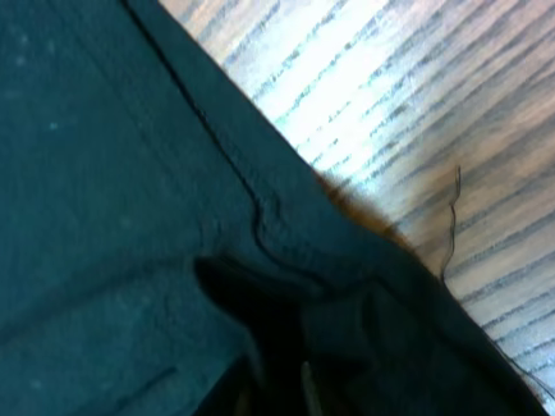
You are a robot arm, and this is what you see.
I'd like to know the vertical offset, gripper frame, from my fingers' line to the dark fabric at (82, 167). (in centimetres) A rough figure will do. Positive means down.
-3

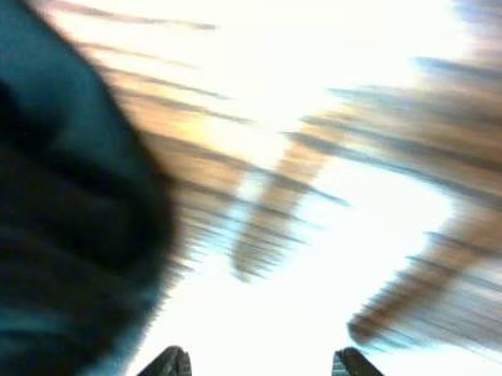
I'd like to know the vertical offset, gripper frame, from my fingers' line to the garment at (18, 203). (in centimetres) A rough figure will do. Use signs: + is down.
-3

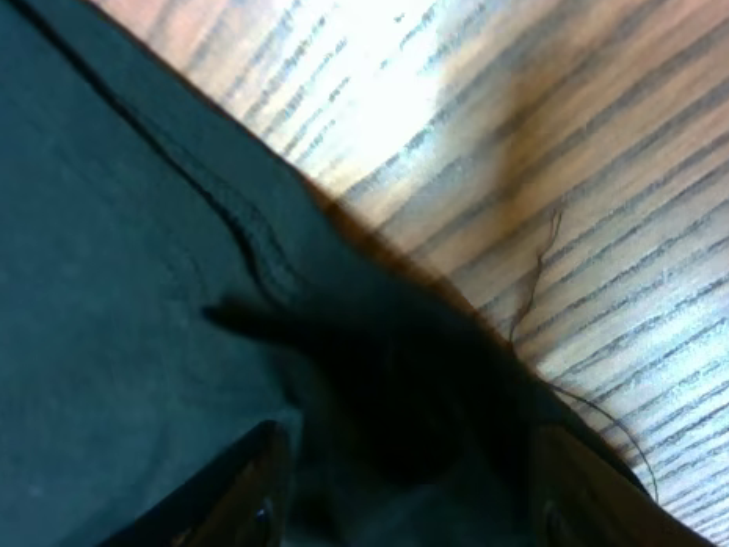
I'd like to know the vertical offset, gripper frame, from my fingers' line to the dark fabric at (108, 212). (in centimetres) A rough figure will do. Count down as positive.
-3

